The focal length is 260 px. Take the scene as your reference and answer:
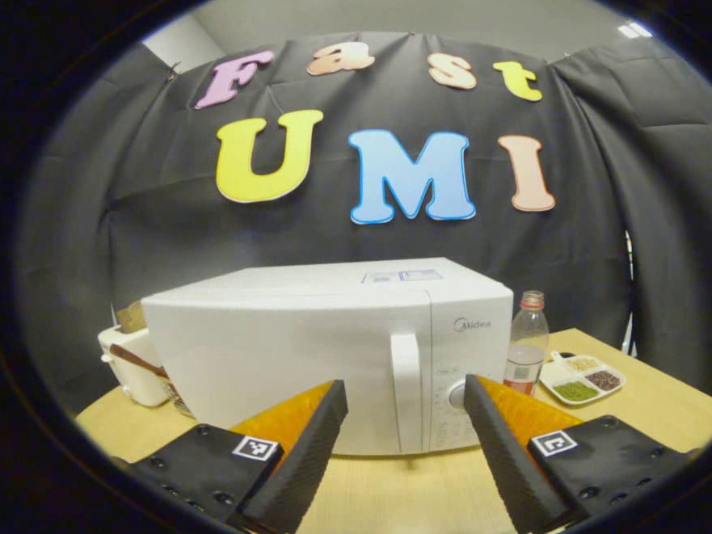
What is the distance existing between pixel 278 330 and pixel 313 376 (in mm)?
58

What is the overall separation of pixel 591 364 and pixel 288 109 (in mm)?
1119

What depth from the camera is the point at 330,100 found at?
0.664 meters

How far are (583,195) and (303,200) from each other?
926mm

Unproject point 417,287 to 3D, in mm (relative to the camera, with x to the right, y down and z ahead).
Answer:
(58, 22, 238)

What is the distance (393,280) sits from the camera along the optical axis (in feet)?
0.921

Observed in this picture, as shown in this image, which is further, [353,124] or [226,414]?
[353,124]

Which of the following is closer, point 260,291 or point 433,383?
point 433,383

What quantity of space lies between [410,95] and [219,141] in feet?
2.099

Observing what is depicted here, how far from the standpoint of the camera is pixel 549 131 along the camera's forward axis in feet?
2.061

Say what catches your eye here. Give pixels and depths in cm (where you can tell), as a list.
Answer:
- upright white bar handle (406, 391)
- brown slice (132, 318)
- white box-shaped microwave oven (305, 351): 21.7 cm
- pale wooden table (385, 496)
- red cap (532, 302): 26.2 cm

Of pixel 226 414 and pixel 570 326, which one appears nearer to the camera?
pixel 226 414

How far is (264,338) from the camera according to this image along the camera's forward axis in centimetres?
21.7

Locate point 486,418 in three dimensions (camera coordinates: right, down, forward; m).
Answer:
(0.057, 0.081, 0.089)

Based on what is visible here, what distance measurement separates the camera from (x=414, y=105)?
0.666 meters

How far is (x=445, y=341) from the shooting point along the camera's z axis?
0.203 meters

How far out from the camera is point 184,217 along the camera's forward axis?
0.643 m

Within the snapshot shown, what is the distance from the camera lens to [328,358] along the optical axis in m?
0.217
